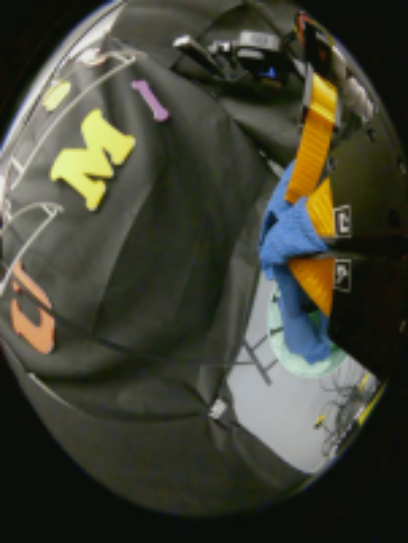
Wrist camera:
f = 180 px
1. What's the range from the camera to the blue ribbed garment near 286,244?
Maybe 115 mm.
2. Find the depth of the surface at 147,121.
491 mm or so.
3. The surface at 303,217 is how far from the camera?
Close to 97 mm.
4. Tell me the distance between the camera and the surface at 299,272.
113 mm.
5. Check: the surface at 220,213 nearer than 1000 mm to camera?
yes
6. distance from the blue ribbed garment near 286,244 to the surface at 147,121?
Approximately 741 mm.
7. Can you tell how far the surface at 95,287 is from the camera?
479 mm.
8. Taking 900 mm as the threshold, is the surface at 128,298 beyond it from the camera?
no
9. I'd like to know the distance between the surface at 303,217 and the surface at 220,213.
Around 759 mm.
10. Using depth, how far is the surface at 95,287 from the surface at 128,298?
Around 138 mm, point to point.
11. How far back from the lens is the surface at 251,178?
About 893 mm from the camera.
